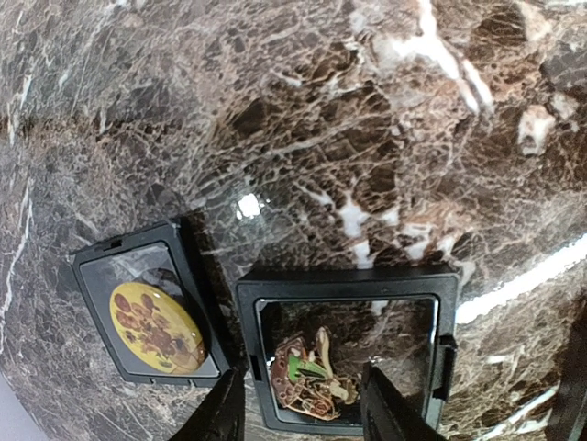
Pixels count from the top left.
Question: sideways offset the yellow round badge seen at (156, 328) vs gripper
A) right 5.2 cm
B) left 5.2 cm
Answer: B) left 5.2 cm

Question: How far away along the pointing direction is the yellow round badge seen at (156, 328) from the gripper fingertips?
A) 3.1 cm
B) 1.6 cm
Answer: B) 1.6 cm

